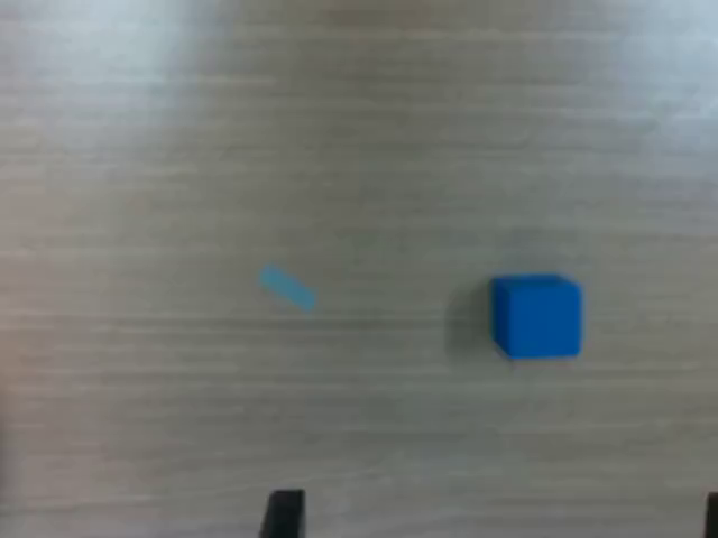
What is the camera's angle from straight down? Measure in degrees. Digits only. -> 10
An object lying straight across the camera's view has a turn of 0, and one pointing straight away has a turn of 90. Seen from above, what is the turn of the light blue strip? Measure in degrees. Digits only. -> 33
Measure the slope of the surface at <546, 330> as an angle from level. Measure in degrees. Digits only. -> 1
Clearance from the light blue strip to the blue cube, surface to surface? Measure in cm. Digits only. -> 6.7
